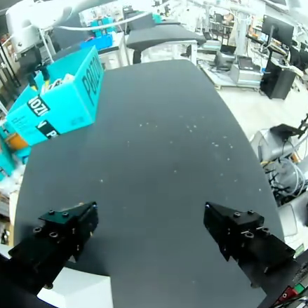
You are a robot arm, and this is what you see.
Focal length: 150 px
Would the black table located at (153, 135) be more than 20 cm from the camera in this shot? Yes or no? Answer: yes
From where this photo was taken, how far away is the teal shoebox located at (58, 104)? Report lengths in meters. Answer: 0.321
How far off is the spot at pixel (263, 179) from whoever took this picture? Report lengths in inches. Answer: 10.6
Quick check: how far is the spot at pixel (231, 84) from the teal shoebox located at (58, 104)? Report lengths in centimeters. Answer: 195.9
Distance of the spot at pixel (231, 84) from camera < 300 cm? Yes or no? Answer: yes
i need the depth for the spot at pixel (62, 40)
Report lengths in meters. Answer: 0.969
